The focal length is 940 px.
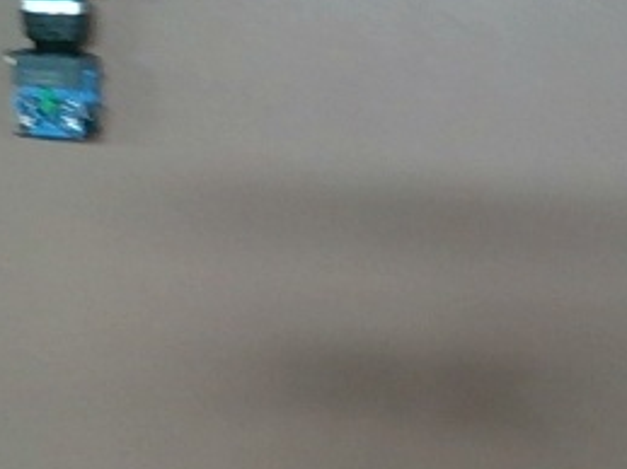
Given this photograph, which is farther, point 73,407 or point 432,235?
point 73,407

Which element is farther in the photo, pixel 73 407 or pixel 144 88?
pixel 73 407

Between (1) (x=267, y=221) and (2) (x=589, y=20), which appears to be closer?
(2) (x=589, y=20)

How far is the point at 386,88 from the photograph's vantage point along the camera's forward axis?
1.510 ft

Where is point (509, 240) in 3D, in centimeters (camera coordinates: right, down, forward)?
(9.9, 0.3, 46.7)

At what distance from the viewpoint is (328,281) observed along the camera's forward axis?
0.48 meters

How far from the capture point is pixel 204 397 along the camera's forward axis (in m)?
0.51

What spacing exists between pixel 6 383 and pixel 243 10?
24.1 centimetres

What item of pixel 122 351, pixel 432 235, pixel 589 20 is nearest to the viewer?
pixel 589 20

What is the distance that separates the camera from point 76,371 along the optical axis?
1.689ft

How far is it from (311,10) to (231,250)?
128 mm

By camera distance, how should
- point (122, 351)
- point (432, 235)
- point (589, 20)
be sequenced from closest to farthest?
point (589, 20), point (432, 235), point (122, 351)

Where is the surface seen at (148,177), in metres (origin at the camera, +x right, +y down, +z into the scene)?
(-0.084, -0.029, 0.487)

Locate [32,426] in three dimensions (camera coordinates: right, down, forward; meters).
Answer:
(-0.155, 0.107, 0.525)

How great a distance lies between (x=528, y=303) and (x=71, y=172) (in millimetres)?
245

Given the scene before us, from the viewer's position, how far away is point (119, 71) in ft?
1.57

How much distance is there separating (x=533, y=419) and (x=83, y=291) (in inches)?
9.75

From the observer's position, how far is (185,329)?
0.50 m

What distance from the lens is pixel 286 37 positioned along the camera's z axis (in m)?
0.46

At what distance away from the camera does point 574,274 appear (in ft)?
1.53

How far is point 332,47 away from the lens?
0.46 meters

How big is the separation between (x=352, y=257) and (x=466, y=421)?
0.11 metres

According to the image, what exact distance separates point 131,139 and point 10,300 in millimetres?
113
